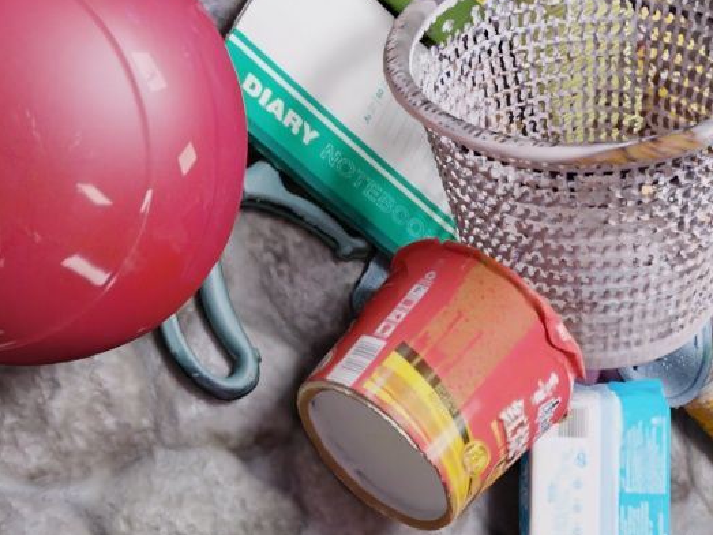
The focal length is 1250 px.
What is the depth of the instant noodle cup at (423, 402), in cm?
69.6
